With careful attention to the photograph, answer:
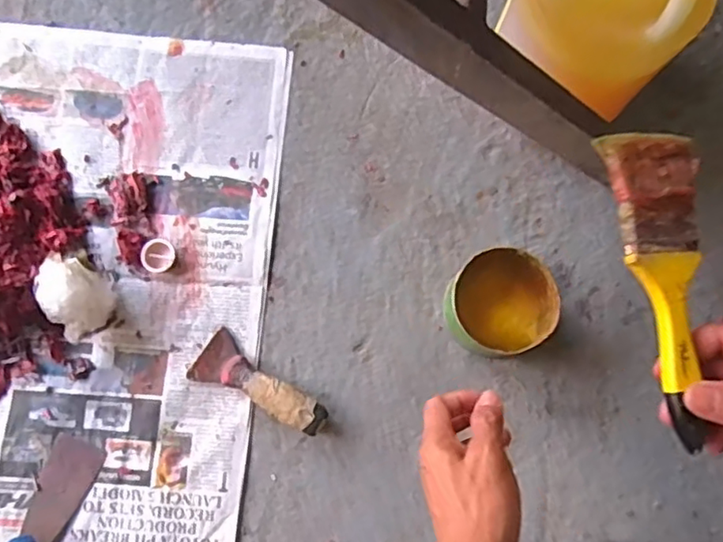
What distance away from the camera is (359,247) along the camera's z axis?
0.638 meters

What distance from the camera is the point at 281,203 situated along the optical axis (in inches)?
25.41

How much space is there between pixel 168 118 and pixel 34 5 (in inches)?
8.34

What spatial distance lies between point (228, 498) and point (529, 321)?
341 mm

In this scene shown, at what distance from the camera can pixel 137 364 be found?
603 millimetres

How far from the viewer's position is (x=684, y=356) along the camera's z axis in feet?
1.205

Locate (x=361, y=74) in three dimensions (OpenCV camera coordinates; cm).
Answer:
(0.0, -21.9, 67.8)

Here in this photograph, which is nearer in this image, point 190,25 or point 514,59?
point 514,59

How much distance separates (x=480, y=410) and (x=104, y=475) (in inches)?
14.81

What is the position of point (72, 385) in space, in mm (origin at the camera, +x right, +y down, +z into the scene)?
(-285, 112, 597)

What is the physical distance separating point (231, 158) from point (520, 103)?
31.1cm

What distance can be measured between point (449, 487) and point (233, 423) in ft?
0.887

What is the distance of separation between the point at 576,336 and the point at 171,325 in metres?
0.414

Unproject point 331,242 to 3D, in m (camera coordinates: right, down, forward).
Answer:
(-0.032, -0.030, 0.639)

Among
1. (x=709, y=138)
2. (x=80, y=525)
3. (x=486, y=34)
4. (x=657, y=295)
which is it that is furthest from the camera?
(x=709, y=138)

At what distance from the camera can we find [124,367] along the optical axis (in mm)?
603

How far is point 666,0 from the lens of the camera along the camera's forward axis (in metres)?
0.445

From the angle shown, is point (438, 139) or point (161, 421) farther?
point (438, 139)

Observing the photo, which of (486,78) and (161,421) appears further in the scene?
(161,421)

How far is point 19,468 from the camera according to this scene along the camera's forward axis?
1.912 ft

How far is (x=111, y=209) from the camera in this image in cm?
62.9

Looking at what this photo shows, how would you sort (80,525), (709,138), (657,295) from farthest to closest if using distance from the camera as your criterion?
(709,138) > (80,525) > (657,295)

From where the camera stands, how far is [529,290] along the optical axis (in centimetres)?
61.2
